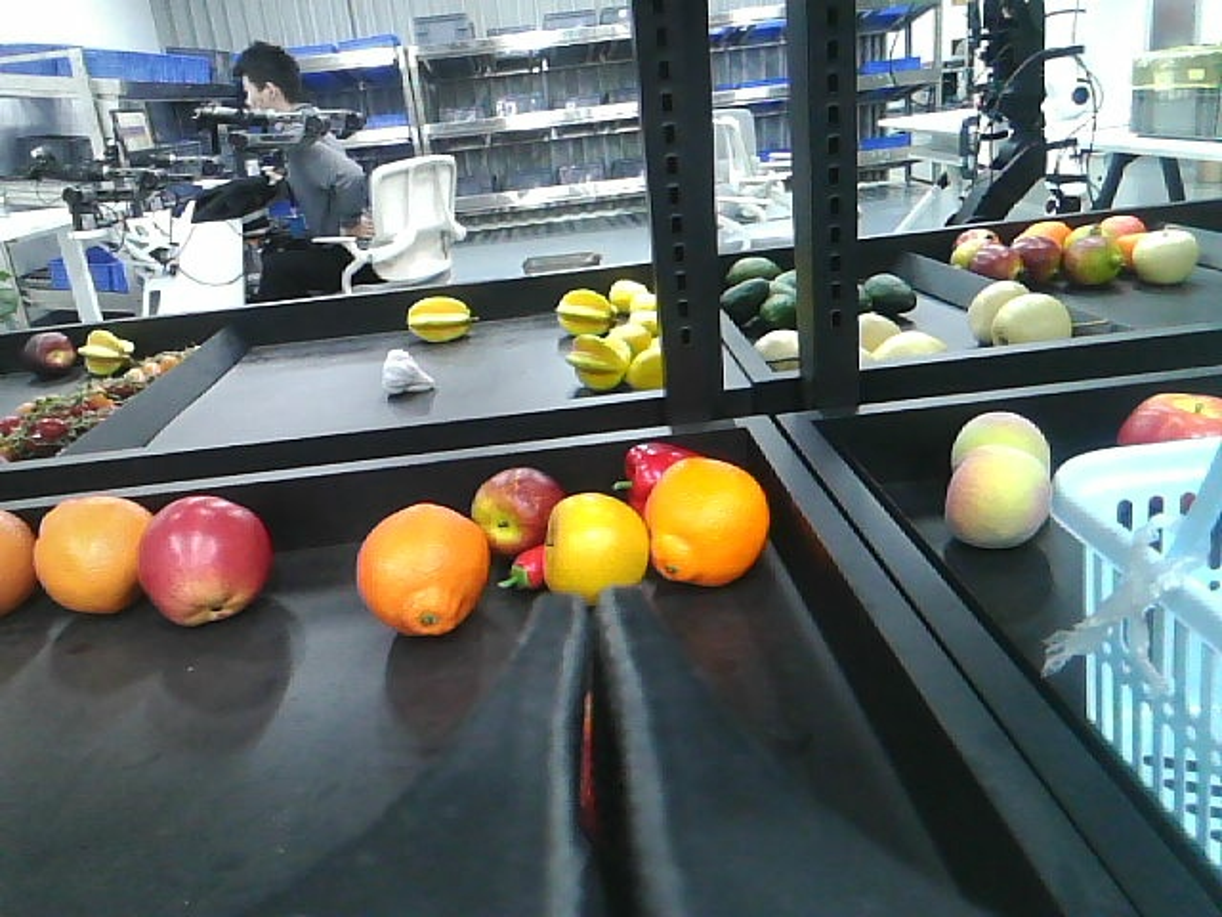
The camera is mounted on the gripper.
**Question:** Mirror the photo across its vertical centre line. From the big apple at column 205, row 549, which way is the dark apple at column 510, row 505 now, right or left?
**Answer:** left

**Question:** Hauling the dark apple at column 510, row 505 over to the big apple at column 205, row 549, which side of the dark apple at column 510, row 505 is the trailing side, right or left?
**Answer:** right

